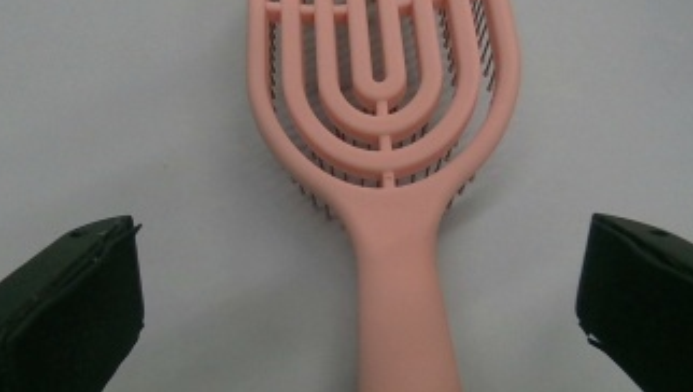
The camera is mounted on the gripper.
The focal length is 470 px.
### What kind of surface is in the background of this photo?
A plain, pale grey surface

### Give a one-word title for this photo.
Hairbrush

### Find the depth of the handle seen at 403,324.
10.9cm.

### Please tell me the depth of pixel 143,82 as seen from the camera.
16.2cm.

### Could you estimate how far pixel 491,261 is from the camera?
14.3cm.

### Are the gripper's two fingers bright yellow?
No, they're black.

